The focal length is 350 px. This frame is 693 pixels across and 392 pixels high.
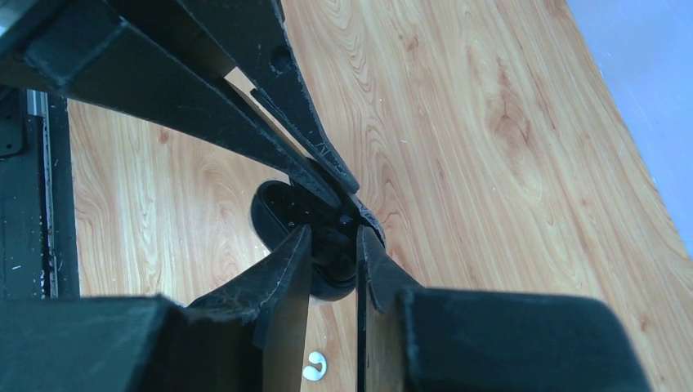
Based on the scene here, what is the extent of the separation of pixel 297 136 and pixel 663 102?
49.2 centimetres

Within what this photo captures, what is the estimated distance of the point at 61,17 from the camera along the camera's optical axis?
2.73 inches

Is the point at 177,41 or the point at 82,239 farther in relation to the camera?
the point at 82,239

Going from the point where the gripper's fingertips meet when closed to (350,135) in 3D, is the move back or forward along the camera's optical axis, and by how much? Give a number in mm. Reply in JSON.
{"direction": "forward", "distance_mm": 299}

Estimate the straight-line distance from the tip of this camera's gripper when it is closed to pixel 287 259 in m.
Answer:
0.046

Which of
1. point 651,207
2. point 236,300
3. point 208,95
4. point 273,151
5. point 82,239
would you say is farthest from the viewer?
point 651,207

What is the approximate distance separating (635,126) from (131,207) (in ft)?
2.104

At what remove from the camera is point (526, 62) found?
1.578ft

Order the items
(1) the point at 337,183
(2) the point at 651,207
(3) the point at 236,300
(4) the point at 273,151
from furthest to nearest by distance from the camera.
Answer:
1. (2) the point at 651,207
2. (1) the point at 337,183
3. (4) the point at 273,151
4. (3) the point at 236,300

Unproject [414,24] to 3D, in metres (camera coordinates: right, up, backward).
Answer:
(0.101, 0.240, -0.493)

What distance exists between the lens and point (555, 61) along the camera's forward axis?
48.2cm

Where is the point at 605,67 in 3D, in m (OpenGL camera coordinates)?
(0.357, 0.172, -0.470)

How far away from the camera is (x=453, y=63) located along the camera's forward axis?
478 millimetres

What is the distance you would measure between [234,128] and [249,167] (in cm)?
33.1

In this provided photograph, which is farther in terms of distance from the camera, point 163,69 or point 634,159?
point 634,159

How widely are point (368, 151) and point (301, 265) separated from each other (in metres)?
0.354

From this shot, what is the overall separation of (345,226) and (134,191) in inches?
14.29

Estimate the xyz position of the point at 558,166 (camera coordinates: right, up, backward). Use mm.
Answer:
(275, 35, -444)

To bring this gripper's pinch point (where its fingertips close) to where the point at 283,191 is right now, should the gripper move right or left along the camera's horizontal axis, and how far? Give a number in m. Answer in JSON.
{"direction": "left", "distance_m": 0.022}

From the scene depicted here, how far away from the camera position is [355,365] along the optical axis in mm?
30

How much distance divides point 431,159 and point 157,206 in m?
0.341

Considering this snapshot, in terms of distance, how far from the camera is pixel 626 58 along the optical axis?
0.439 m

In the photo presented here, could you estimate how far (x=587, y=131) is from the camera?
1.497 ft

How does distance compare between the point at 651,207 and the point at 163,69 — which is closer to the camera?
the point at 163,69

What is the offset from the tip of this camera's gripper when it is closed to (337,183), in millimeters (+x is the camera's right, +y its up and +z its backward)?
(3, 23, -8)

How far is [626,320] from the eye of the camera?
39.8cm

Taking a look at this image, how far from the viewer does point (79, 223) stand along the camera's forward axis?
411 millimetres
